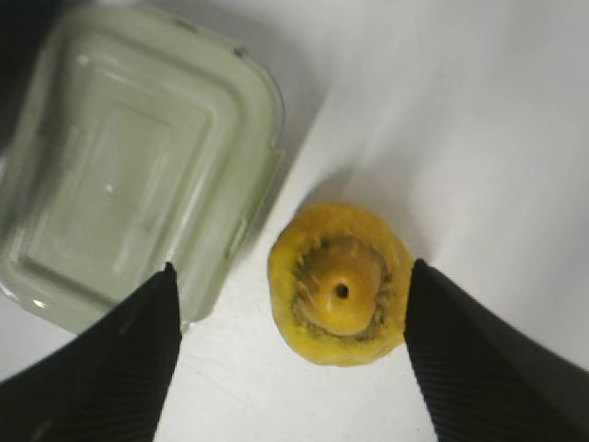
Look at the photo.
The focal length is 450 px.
Taking depth into account, what's the distance between the pear near (340, 281) and the point at (413, 238)? Tell me briefly.

Looks like 3.4 inches.

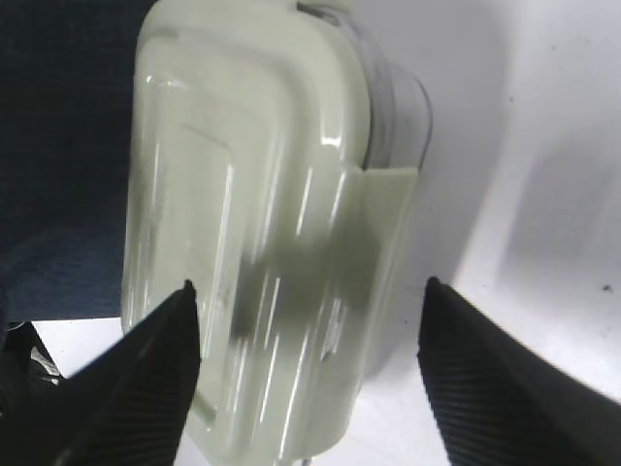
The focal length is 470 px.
Taking depth into account, what's the distance between the box lid near (253, 223) and the point at (397, 436)? Tell me briefly.

Looks like 4.2 inches.

